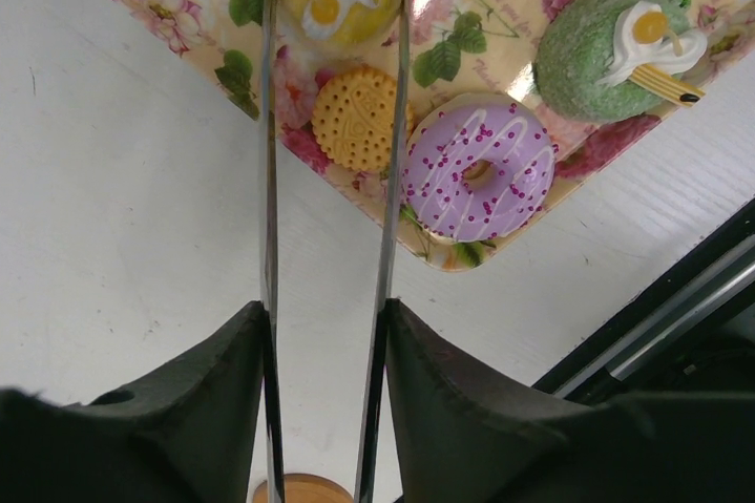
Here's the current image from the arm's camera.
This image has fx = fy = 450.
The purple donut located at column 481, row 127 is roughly 64 millimeters across.
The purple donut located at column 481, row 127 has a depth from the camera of 189 millimeters.
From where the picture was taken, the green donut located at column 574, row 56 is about 181 millimeters away.
